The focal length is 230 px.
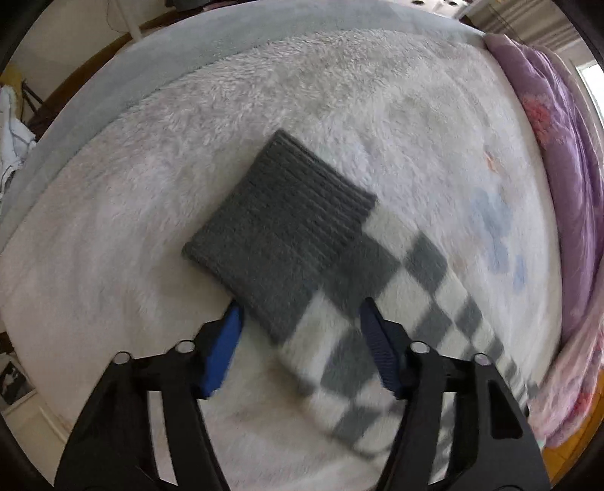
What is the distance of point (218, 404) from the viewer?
159 mm

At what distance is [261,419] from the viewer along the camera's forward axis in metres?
0.165

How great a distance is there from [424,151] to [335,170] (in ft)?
0.356

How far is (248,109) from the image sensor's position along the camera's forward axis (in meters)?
0.174

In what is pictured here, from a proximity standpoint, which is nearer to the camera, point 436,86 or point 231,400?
point 231,400

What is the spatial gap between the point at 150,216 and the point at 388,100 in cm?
25.5

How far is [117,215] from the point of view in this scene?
0.511 ft

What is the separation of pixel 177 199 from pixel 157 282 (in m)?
0.069

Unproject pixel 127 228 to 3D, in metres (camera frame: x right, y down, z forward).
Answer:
(-0.152, -0.014, 0.158)

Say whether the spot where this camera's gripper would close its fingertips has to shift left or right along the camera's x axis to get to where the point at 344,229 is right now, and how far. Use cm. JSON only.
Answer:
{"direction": "right", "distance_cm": 3.1}

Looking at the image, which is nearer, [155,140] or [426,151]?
[155,140]

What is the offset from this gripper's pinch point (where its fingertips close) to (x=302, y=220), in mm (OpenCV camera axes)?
(0, -52, 38)

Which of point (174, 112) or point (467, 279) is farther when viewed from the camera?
point (467, 279)

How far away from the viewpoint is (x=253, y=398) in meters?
0.165

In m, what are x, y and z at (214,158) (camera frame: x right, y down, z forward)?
(-0.071, -0.069, 0.170)

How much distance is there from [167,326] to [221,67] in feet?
0.787

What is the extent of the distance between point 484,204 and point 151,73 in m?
0.396

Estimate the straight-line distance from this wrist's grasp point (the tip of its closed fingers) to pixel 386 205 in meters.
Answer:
0.120

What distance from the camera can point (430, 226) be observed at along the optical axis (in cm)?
20.5

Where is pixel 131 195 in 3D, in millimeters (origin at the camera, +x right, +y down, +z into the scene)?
(-149, -42, 158)

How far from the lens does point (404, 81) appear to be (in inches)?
8.04

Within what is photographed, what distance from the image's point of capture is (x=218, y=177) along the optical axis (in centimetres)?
17.0

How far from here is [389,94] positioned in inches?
7.86

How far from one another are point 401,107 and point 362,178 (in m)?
0.105

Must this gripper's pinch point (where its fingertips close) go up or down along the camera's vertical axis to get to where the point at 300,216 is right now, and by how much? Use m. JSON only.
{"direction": "up", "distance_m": 0.055}
